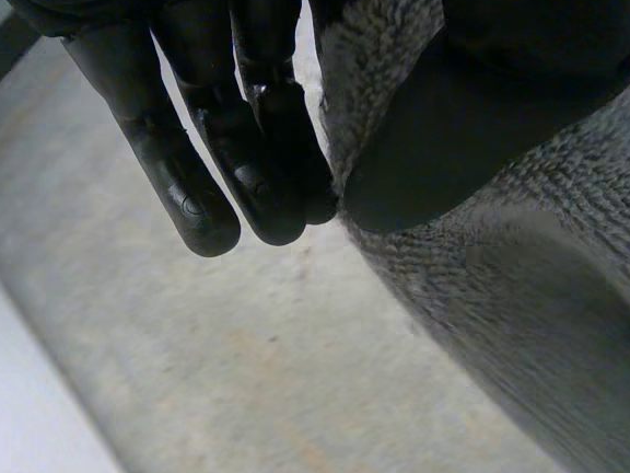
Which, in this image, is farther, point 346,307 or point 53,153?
point 53,153

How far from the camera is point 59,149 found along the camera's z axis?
85.1cm

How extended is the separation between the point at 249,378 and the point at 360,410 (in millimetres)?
165

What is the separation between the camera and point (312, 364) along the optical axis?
0.587 m

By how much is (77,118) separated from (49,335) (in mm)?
417

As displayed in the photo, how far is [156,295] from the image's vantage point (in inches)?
27.47

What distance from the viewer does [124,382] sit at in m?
0.677

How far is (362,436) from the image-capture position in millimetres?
545

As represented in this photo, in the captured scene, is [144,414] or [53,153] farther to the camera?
[53,153]

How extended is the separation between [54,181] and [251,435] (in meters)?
0.612

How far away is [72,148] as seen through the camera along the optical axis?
2.756 feet

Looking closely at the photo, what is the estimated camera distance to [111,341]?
704 millimetres

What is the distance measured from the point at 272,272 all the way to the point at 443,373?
27.8cm

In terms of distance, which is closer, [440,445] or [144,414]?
[440,445]

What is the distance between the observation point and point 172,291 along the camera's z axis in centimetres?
69.0

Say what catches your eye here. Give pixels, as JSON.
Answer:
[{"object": "towel", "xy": [546, 312]}]

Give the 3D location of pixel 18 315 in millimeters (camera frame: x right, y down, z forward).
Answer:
(-526, 141, 766)

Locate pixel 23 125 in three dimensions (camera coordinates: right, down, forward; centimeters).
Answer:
(-59.8, -22.7, 89.8)
